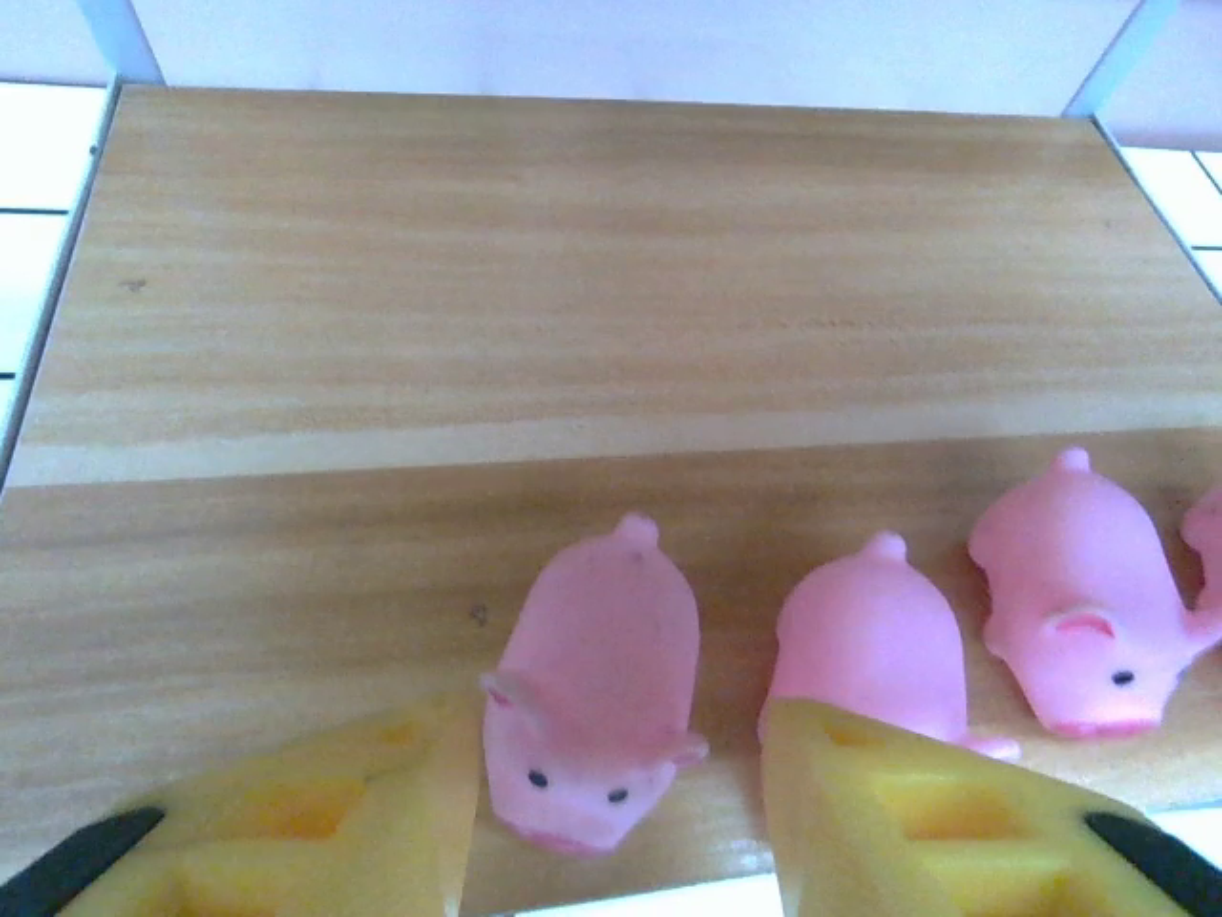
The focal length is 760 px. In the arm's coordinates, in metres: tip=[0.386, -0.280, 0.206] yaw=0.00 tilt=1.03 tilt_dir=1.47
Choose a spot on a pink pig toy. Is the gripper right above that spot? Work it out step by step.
Pink pig toy: at (592, 686)
Spot straight below the gripper: (603, 756)
Offset right in the image ≈ -0.001 m
Offset up in the image ≈ 0.009 m
Image right, in the arm's axes = (cos(yaw), sin(yaw)) = (cos(0.00), sin(0.00)) = (1.000, 0.000)
Image up, in the arm's axes = (-sin(yaw), cos(yaw)) = (0.000, 1.000)
Move = offset right × image right + offset up × image up = -0.001 × (1.000, 0.000) + 0.009 × (0.000, 1.000) = (-0.001, 0.009) m
Target = tip + move = (0.386, -0.280) + (-0.001, 0.009) = (0.385, -0.271) m
Length of the move = √((-0.001)² + 0.009²) = 0.009 m
Lined up (within 0.02 m)? 0.009 < 0.02, so yes
